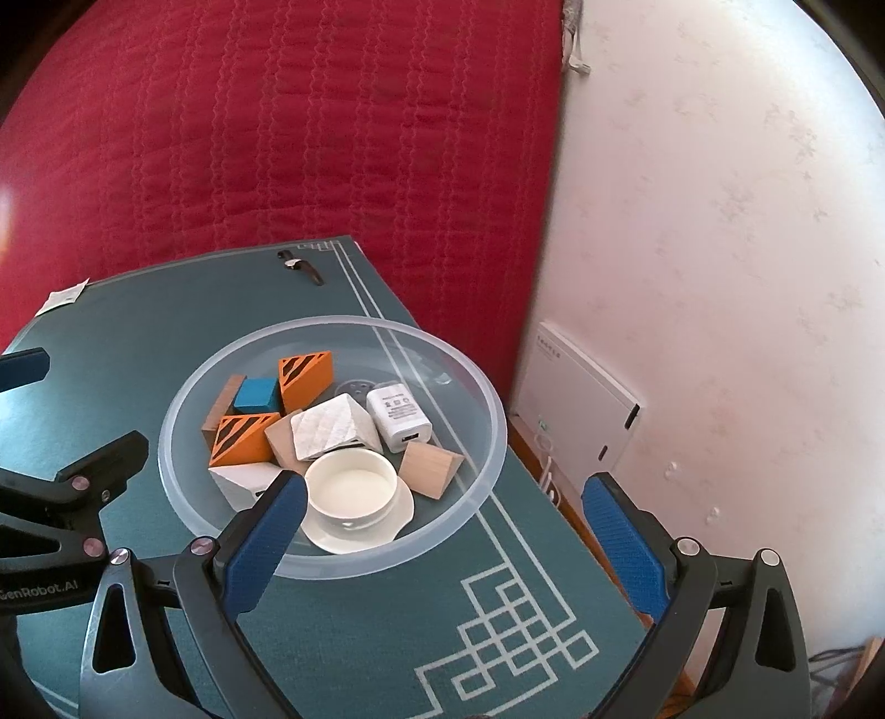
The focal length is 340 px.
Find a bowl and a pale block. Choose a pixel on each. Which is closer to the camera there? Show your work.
Bowl: pixel (373, 353), depth: about 29.2 cm
Pale block: pixel (428, 468), depth: about 19.5 cm
Depths: 19.5 < 29.2
Answer: pale block
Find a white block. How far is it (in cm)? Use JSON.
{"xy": [336, 423], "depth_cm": 18.6}
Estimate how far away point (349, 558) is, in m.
0.123
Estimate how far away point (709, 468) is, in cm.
48.4
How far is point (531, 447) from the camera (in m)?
1.030
